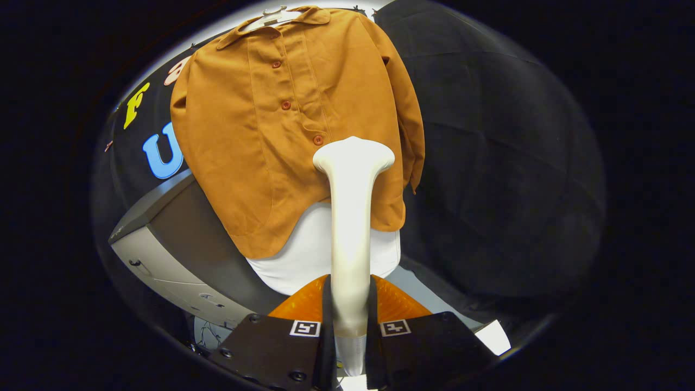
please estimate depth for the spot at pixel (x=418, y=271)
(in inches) about 31.4 in
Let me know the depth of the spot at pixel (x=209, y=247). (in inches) about 9.0 in
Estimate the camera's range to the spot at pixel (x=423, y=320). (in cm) about 6.3 cm
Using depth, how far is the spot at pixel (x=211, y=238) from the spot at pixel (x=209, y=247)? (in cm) about 2.0 cm
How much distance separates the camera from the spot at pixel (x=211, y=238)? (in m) about 0.239 m
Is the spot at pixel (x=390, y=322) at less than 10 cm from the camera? yes
